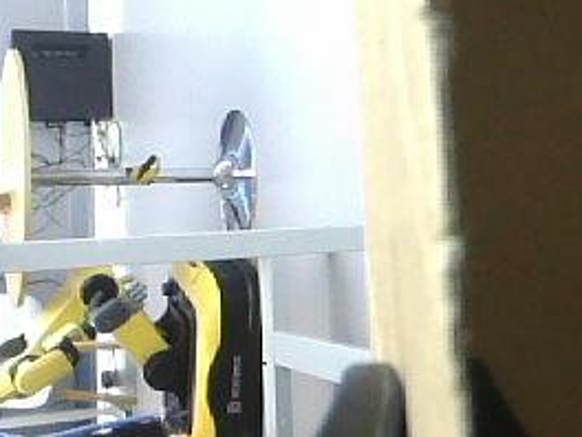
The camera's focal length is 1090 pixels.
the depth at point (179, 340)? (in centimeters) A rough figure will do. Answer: ~379 centimeters
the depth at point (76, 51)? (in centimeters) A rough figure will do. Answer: ~574 centimeters
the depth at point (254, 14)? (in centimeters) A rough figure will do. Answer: ~350 centimeters
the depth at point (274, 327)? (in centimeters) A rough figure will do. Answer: ~335 centimeters
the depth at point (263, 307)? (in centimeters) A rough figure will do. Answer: ~330 centimeters
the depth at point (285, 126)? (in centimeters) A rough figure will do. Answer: ~326 centimeters
